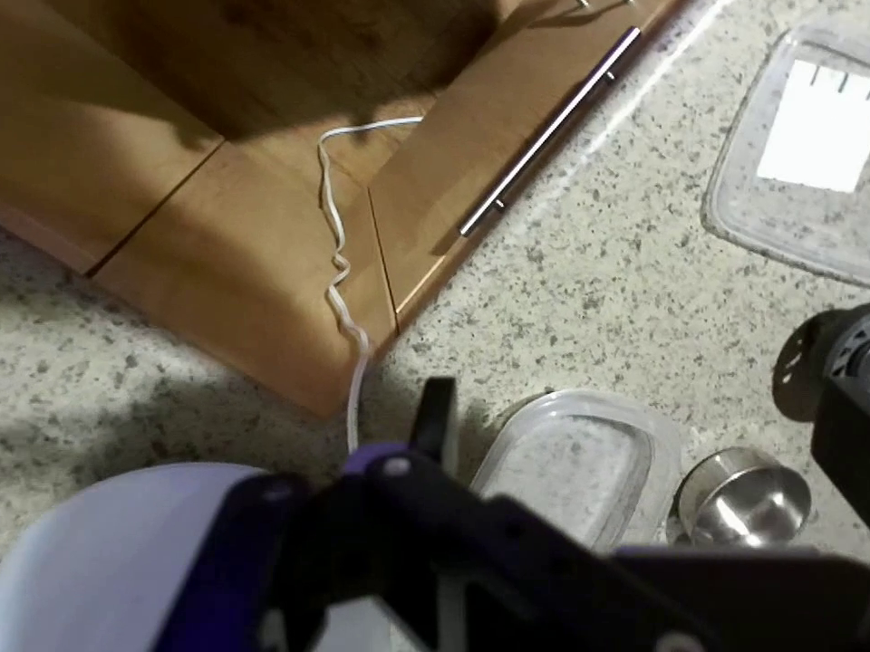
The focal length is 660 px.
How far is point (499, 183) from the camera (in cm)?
49.6
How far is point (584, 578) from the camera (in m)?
0.082
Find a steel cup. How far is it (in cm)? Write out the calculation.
Location: (746, 499)
Edges: (675, 498), (811, 495)
Apparent span = sqrt((811 - 675)**2 + (498 - 495)**2) = 136 px
Real span ~ 11.4 cm
Distance = focal length * real span / apparent span = 660 * 11.4 / 136 = 55.3 cm
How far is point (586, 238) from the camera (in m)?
0.472
